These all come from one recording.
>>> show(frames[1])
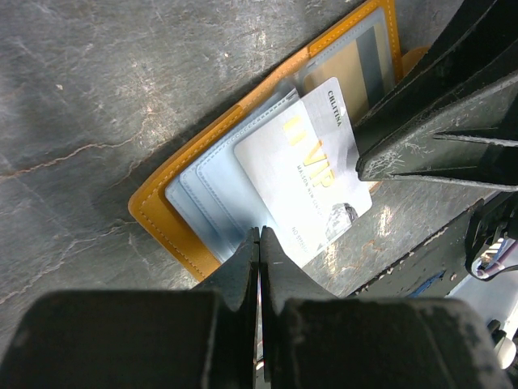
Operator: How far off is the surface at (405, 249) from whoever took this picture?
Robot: 278mm
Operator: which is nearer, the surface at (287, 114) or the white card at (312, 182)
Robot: the surface at (287, 114)
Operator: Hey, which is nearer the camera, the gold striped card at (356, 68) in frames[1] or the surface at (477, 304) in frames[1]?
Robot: the gold striped card at (356, 68) in frames[1]
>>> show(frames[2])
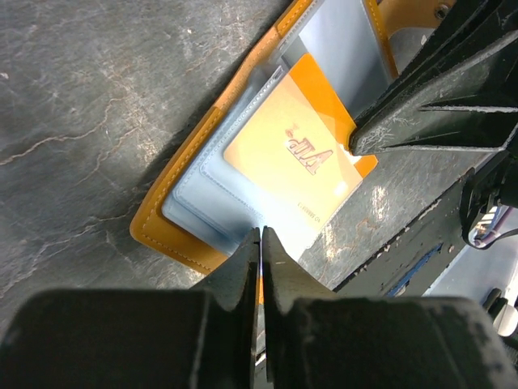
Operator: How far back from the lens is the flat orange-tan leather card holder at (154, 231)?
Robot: 118mm
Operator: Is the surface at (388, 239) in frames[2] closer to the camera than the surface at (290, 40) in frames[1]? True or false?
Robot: false
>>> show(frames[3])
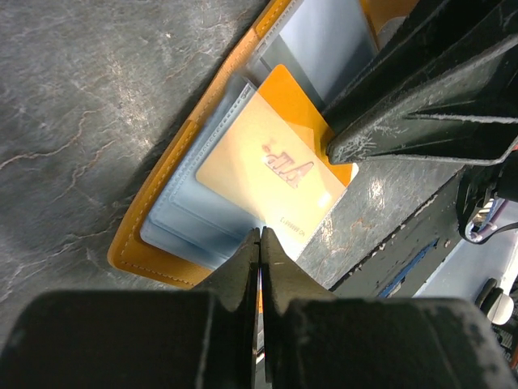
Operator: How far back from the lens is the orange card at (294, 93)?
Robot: 129mm
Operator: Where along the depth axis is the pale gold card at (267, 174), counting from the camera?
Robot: 139mm
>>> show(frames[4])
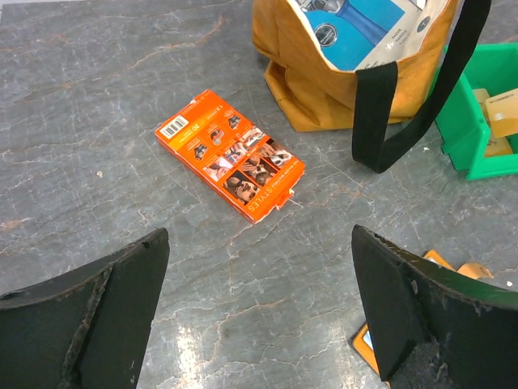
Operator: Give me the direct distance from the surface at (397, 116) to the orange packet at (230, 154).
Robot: 228mm
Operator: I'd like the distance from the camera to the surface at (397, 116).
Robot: 422mm
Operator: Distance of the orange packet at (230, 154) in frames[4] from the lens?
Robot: 403mm
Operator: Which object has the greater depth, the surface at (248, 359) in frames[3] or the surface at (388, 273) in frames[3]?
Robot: the surface at (388, 273) in frames[3]
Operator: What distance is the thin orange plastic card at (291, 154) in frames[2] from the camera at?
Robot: 144mm
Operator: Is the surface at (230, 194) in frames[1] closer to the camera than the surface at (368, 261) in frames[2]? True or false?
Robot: true
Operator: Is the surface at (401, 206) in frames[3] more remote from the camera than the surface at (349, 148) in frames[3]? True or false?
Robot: true
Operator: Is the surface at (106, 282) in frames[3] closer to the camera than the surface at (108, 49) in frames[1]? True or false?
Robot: false
